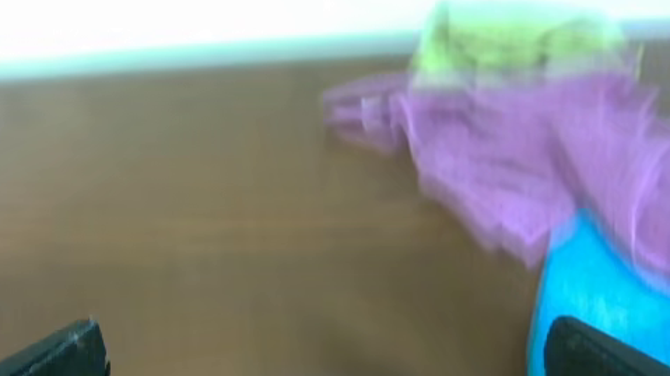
Q1. gripper has to go left to reach the cloth at (536, 150)? Format: JSON
A1. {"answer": false}

Q2. What's the remaining forward stroke to the cloth at (536, 150)? Use centimeters. Format: JSON
A2. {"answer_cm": 29.8}

